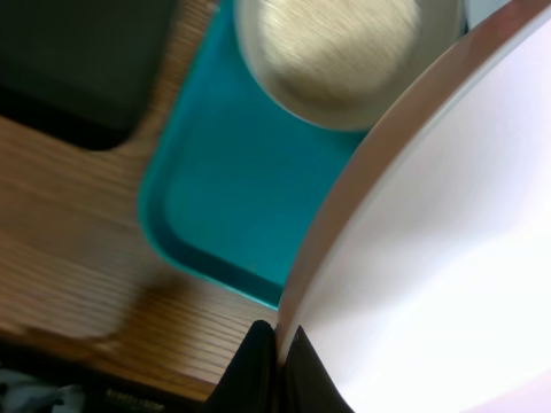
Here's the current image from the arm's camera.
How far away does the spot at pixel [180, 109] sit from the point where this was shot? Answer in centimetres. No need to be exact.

It's about 24 cm away.

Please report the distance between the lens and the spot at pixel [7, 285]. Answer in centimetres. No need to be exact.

Approximately 27 cm.

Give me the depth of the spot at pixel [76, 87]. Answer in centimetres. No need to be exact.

24 cm, roughly.

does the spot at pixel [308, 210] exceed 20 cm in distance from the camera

Yep.

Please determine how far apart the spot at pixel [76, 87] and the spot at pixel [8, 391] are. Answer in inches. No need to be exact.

That's roughly 9 in.

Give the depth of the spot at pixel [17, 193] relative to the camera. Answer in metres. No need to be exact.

Close to 0.26 m.

